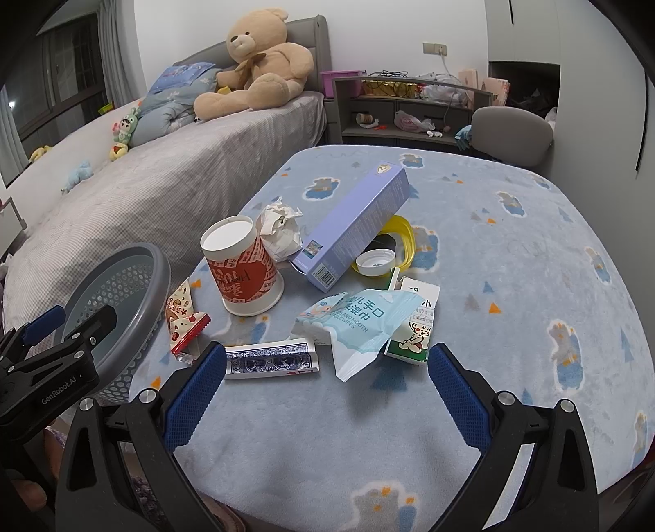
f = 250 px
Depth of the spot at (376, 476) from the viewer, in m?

0.133 m

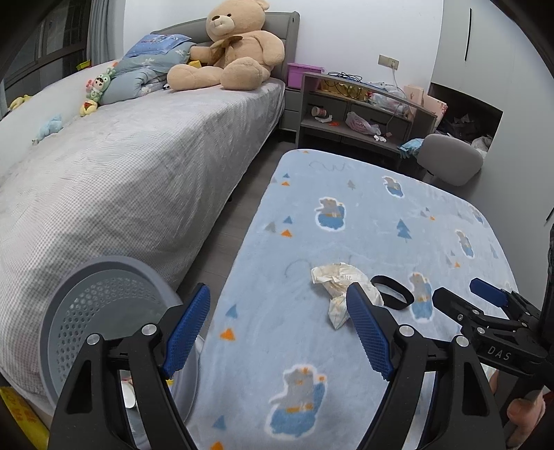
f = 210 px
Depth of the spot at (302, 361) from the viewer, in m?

0.202 m

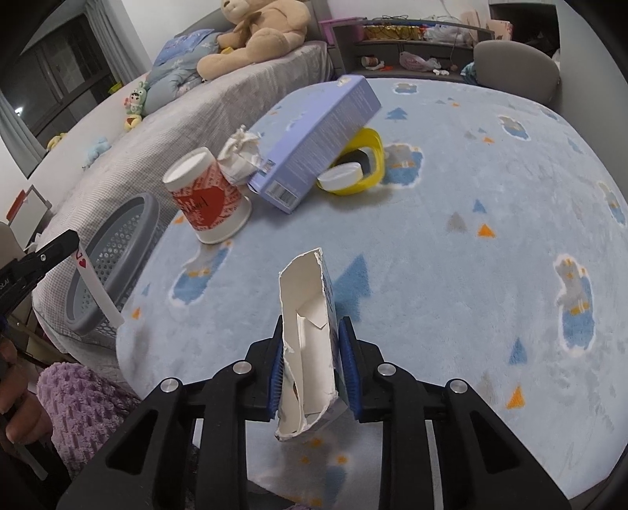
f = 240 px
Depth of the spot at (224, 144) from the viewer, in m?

0.637 m

